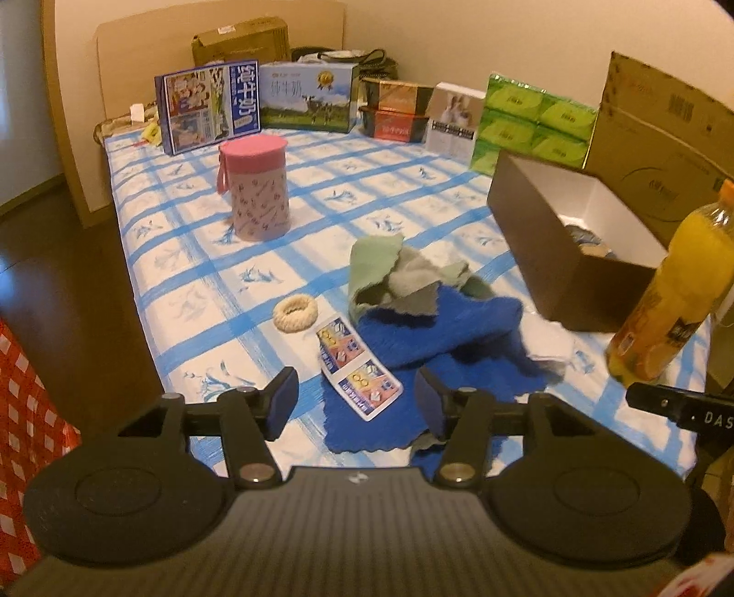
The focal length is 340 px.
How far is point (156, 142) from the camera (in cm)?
83.1
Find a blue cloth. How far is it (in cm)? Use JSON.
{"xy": [441, 335], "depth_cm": 32.2}
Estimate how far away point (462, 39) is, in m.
1.142
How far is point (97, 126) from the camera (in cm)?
99.9
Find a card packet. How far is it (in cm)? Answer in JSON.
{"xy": [355, 367], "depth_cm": 31.4}
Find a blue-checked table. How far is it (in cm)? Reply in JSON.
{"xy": [184, 257], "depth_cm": 43.9}
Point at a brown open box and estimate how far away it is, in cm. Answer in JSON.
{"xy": [569, 249], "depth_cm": 33.5}
